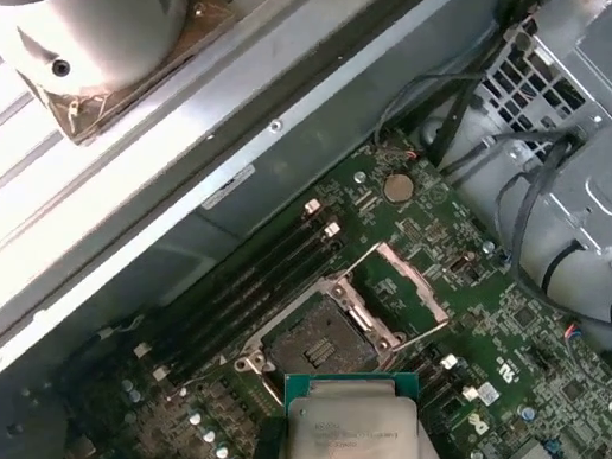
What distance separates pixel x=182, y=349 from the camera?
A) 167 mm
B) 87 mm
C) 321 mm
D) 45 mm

C

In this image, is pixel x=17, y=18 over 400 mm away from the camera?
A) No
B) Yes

A

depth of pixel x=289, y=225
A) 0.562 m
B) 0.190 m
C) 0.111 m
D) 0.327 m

D

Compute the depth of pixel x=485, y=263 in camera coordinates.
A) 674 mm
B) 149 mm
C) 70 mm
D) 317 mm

D

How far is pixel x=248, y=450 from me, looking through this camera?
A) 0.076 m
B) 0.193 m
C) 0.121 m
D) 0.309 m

D

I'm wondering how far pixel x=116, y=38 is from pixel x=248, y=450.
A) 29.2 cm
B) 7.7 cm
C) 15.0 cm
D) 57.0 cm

A

